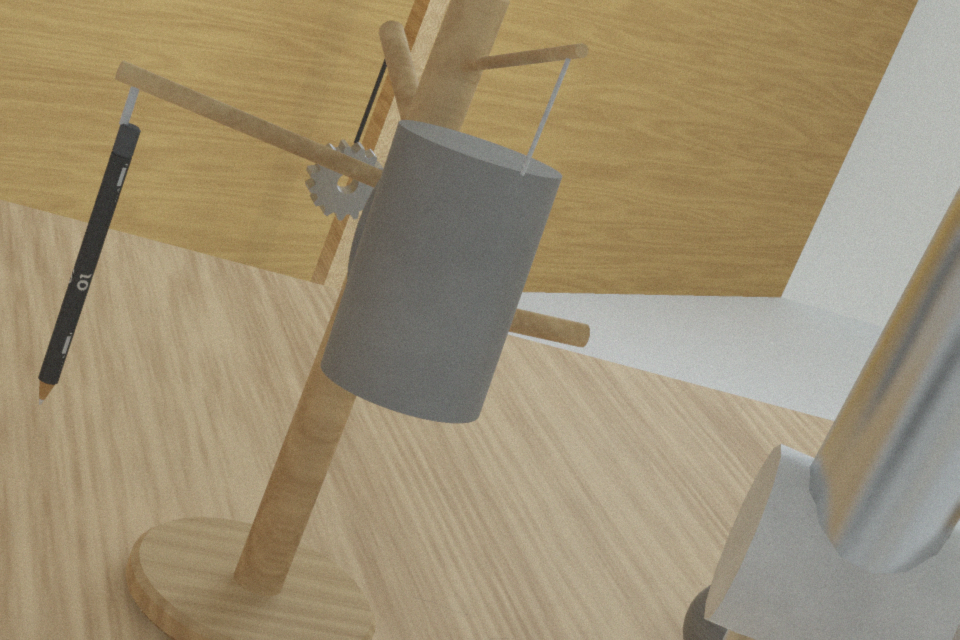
Work out whether the gear at pixel 336,194 or the surface at 778,347 is the more distant one.
the surface at 778,347
Work out whether the surface at 537,36 or the mug at pixel 437,272 is the more distant one.
the surface at 537,36
Work out whether the surface at 853,425 or the surface at 761,359 is the more distant one.
the surface at 761,359
Work out whether the pen at pixel 88,257 or the surface at 313,348 is the more distant one.
the surface at 313,348
Work out whether the surface at 245,158 or the surface at 739,582 is the more distant one.
the surface at 245,158
